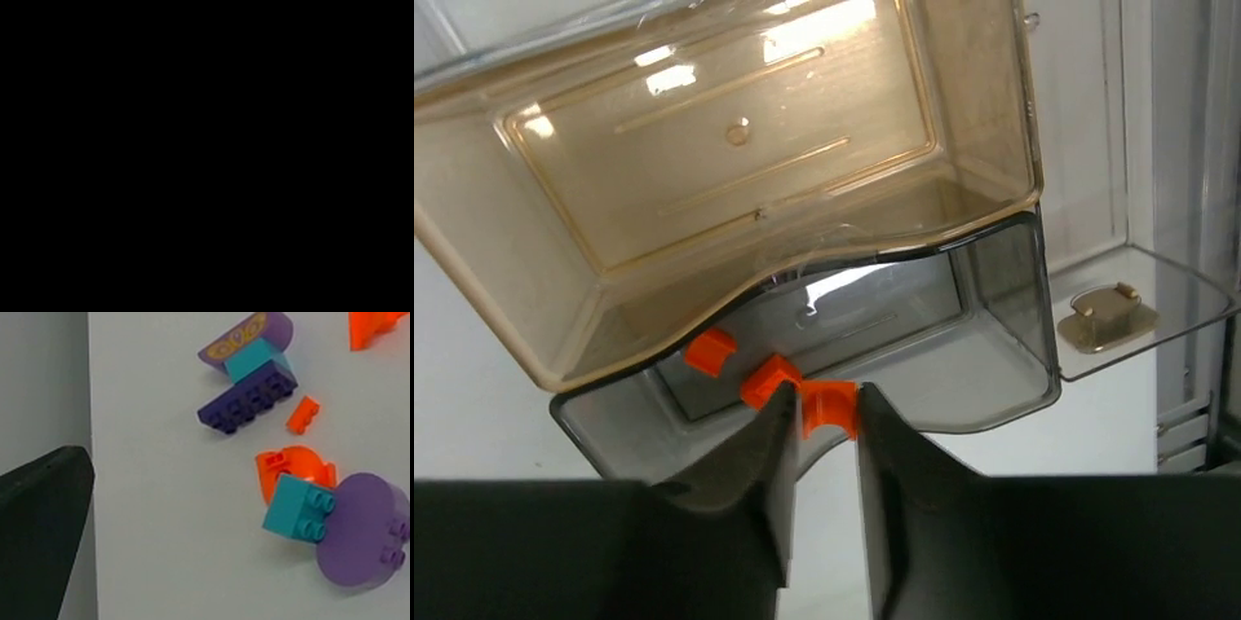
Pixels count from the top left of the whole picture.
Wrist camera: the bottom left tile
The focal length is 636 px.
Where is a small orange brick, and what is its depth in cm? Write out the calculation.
Location: (303, 416)
Edges: (292, 432), (313, 400)
Span in pixels = √((313 − 292)² + (432 − 400)²) = 38 px
Physical span ≈ 2.6 cm
Depth = focal length × physical span ÷ span in pixels = 636 × 2.6 ÷ 38 = 43.5 cm
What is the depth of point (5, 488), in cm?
11.6
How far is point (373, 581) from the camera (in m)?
0.35
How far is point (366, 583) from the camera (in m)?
0.35
